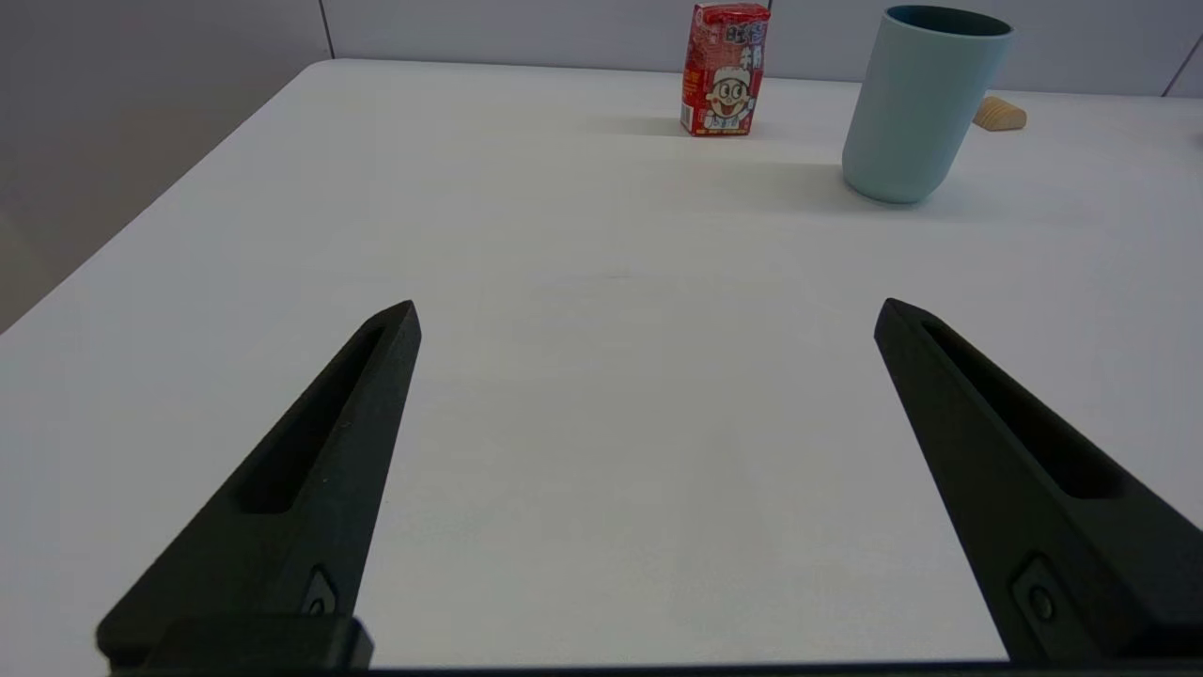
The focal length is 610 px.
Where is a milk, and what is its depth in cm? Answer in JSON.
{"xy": [723, 69], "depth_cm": 43.5}
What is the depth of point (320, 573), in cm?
7.4
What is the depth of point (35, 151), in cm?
62.1
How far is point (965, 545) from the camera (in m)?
0.092
